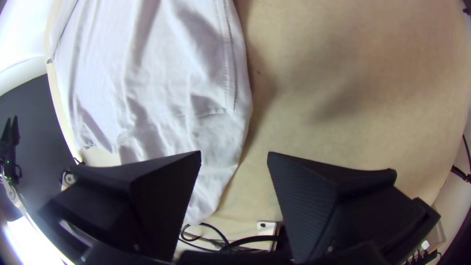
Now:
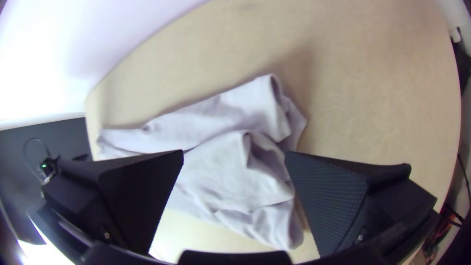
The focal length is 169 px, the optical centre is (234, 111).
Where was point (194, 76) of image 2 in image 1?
out of view
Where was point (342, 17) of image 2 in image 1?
out of view
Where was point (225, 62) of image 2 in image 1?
out of view
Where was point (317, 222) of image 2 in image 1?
on the gripper
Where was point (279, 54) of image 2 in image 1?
out of view
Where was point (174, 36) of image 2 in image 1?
out of view
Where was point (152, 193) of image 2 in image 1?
on the gripper
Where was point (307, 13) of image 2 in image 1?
out of view
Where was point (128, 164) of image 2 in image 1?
on the gripper
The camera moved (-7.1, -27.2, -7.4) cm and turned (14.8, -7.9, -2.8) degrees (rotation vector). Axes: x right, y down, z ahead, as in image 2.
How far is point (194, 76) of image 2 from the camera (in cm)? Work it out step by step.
Match in image 1: out of view, so can't triangulate
Depth by eye ≈ 23.7 cm
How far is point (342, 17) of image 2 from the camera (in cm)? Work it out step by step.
Match in image 1: out of view, so can't triangulate
Depth by eye ≈ 13.8 cm
